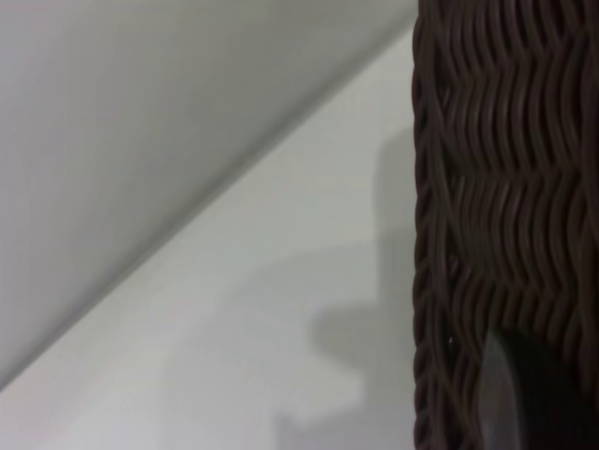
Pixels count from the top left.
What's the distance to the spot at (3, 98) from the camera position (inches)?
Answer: 10.2 in
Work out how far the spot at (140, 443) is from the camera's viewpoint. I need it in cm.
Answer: 34.3 cm
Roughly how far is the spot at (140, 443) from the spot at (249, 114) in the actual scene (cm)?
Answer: 19.4 cm
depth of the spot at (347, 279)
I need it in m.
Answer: 0.342 m
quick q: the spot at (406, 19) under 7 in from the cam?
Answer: Nope
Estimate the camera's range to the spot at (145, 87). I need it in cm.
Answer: 29.9 cm
